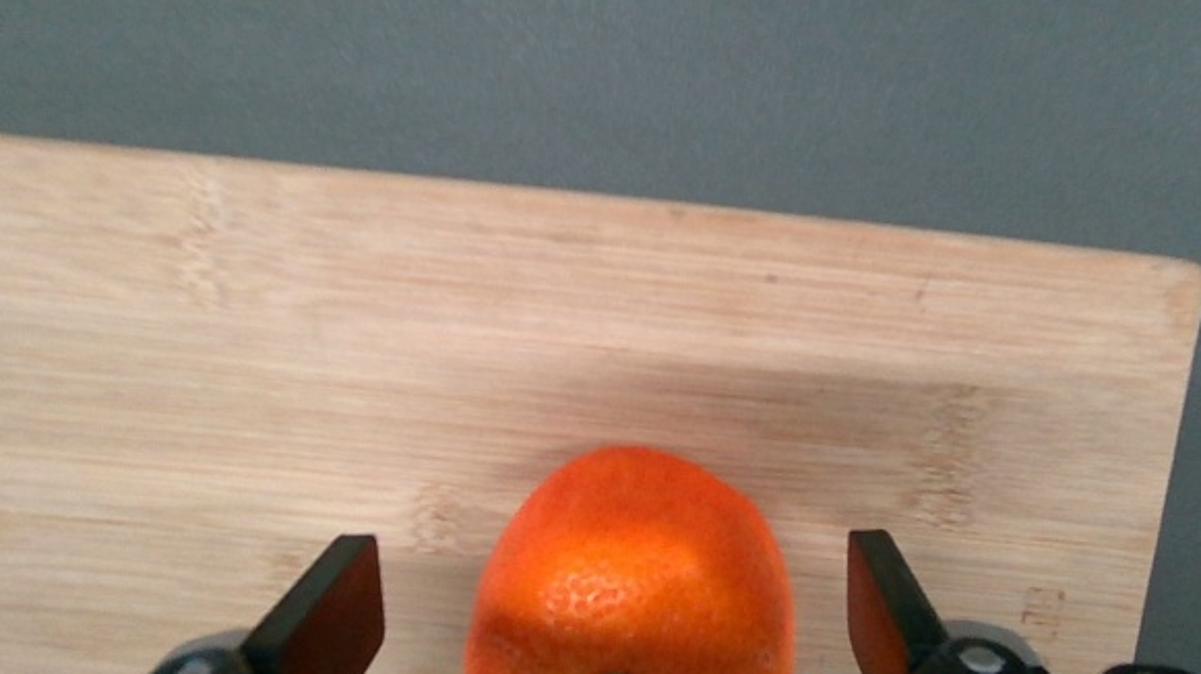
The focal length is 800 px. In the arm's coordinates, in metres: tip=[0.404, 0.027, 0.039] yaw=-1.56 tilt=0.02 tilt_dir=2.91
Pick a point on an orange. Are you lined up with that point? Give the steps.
Orange: pixel (631, 635)
Spot straight below the gripper: (617, 584)
Gap right in the picture: about 0.004 m
Gap up in the picture: about 0.002 m
Picture right, in the arm's axes = (cos(yaw), sin(yaw)) = (cos(-1.56), sin(-1.56)) = (0.011, -1.000)
Picture up, in the arm's axes = (-sin(yaw), cos(yaw)) = (1.000, 0.011)
Move = gap right * picture right + gap up * picture up = 0.004 * (0.011, -1.000) + 0.002 * (1.000, 0.011) = (0.002, -0.004) m
New position = tip + move = (0.404, 0.027) + (0.002, -0.004) = (0.406, 0.023) m
Length of the move = sqrt(0.002^2 + (-0.004)^2) = 0.004 m
Lined up (within 0.02 m)? 0.004 < 0.02, so yes
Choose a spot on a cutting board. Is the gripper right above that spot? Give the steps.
Cutting board: pixel (263, 360)
Spot straight below the gripper: (617, 584)
Gap right in the picture: about -0.088 m
Gap up in the picture: about 0.041 m
Picture right, in the arm's axes = (cos(yaw), sin(yaw)) = (cos(-1.56), sin(-1.56)) = (0.011, -1.000)
Picture up, in the arm's axes = (-sin(yaw), cos(yaw)) = (1.000, 0.011)
Move = gap right * picture right + gap up * picture up = -0.088 * (0.011, -1.000) + 0.041 * (1.000, 0.011) = (0.040, 0.088) m
New position = tip + move = (0.404, 0.027) + (0.040, 0.088) = (0.444, 0.115) m
Length of the move = sqrt(0.040^2 + 0.088^2) = 0.097 m
Lined up (within 0.02 m)? 0.097 >= 0.02, so no
